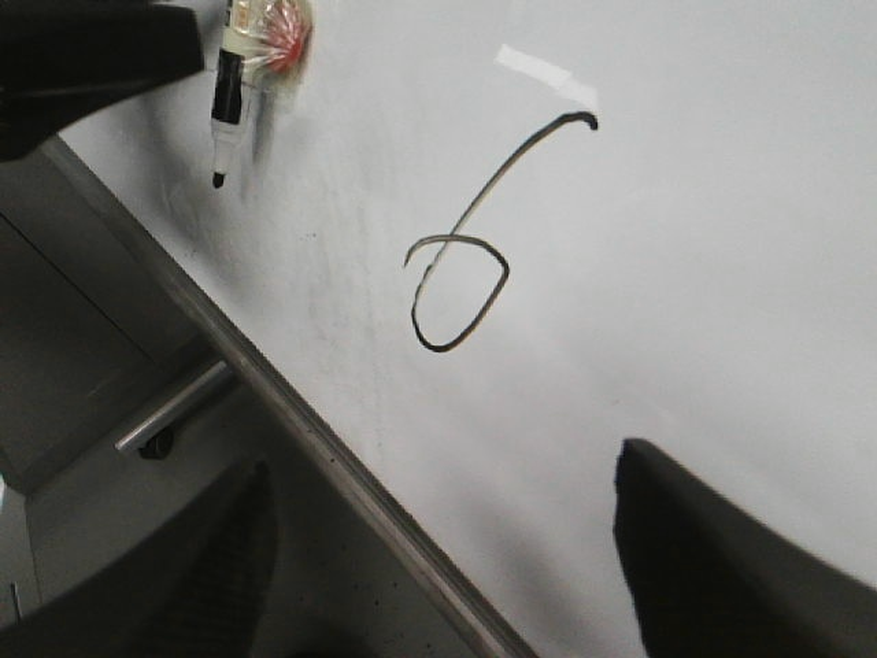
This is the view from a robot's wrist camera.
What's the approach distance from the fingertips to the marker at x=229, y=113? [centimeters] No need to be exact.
20 centimeters
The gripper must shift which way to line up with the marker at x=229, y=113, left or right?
Left
